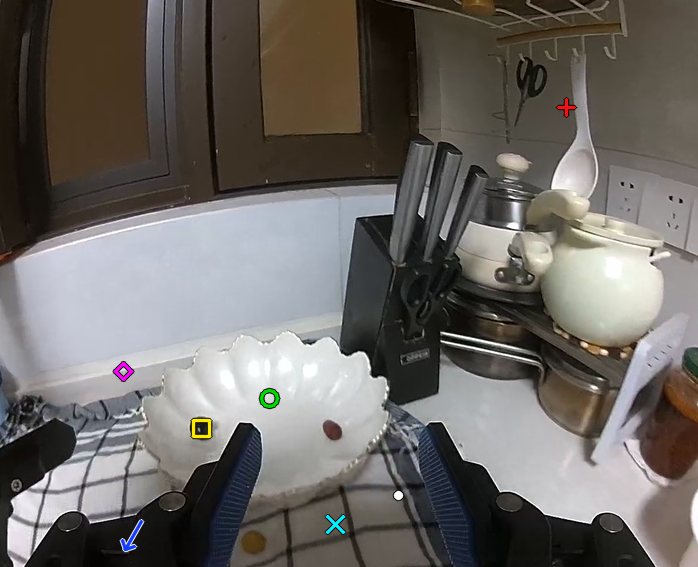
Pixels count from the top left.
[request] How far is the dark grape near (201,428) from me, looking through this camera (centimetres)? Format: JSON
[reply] {"result_cm": 38.5}
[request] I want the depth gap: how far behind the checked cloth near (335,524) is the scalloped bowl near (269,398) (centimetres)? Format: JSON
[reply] {"result_cm": 17.7}
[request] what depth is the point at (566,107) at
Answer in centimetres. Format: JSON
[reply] {"result_cm": 39.3}
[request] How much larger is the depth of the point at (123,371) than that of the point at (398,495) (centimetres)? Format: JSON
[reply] {"result_cm": 14.6}
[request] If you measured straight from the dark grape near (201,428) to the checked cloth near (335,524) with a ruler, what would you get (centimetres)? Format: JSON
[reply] {"result_cm": 19.6}
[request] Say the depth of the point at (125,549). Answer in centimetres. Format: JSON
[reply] {"result_cm": 5.3}
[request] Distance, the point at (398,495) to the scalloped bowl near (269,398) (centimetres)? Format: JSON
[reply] {"result_cm": 22.2}
